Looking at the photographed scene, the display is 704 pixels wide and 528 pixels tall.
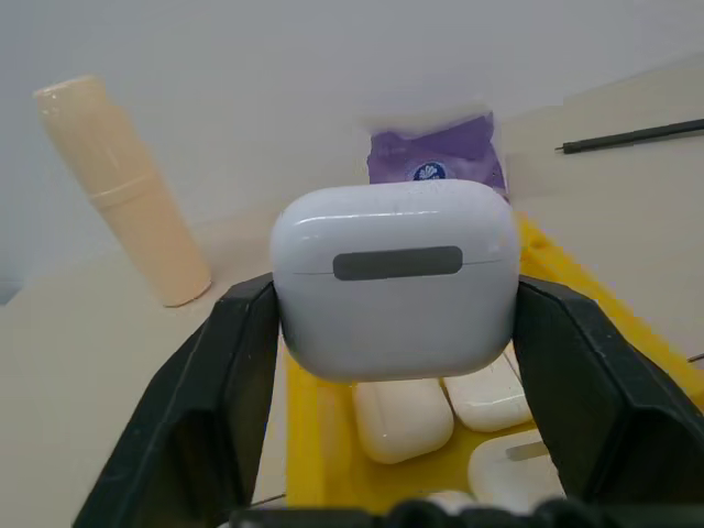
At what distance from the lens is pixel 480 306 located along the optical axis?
8.7 cm

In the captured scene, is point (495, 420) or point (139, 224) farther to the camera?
point (139, 224)

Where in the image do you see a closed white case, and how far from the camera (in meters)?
(396, 275), 0.085 meters

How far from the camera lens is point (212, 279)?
0.406 metres

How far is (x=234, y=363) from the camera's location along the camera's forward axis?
0.213 feet

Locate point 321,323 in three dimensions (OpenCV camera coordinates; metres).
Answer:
(-0.007, 0.012, 0.090)

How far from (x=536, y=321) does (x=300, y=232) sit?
50 mm

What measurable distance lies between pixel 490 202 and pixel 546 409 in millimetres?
40

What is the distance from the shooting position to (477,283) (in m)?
0.085

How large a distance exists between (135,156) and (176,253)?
83 mm

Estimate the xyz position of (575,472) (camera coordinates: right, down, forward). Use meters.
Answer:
(0.036, 0.034, 0.070)

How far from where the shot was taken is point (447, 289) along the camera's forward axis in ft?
0.280

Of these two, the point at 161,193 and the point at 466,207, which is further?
the point at 161,193

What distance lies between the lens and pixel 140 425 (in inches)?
2.42

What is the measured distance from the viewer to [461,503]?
145 millimetres

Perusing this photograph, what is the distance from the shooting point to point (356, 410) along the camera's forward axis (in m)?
0.197

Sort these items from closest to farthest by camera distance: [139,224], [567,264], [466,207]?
[466,207] < [567,264] < [139,224]

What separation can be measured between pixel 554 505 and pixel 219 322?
55mm
